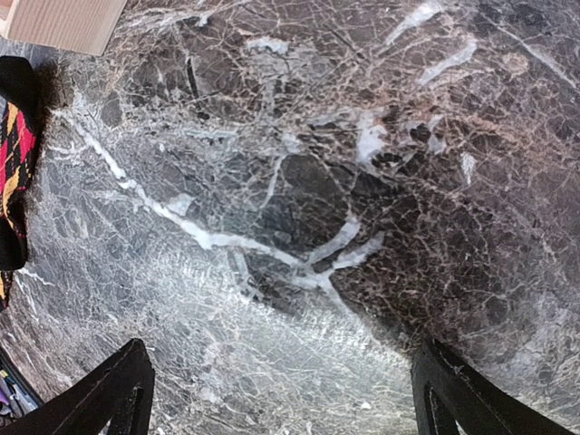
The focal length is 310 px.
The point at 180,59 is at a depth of 10.6 cm.
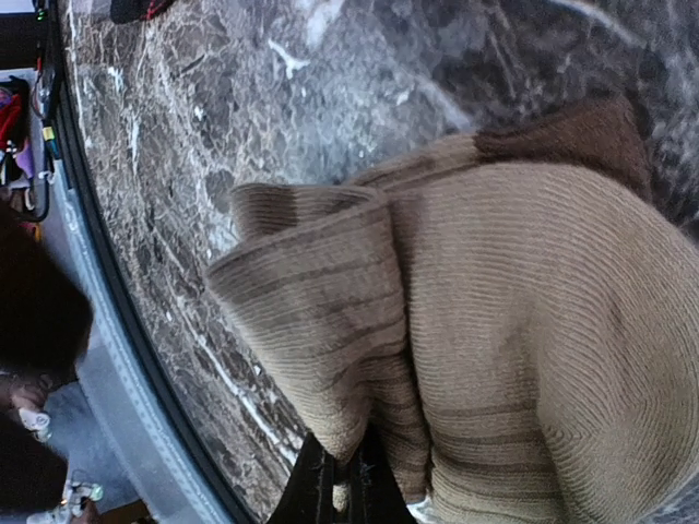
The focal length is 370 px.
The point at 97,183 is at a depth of 21.1 cm.
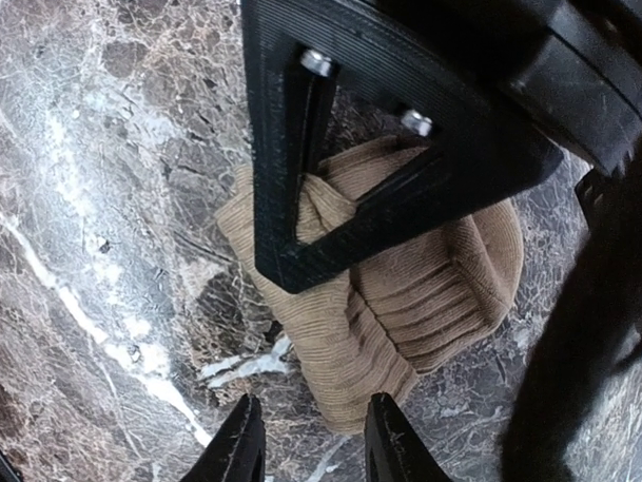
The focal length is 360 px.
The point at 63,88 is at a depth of 10.1 cm.
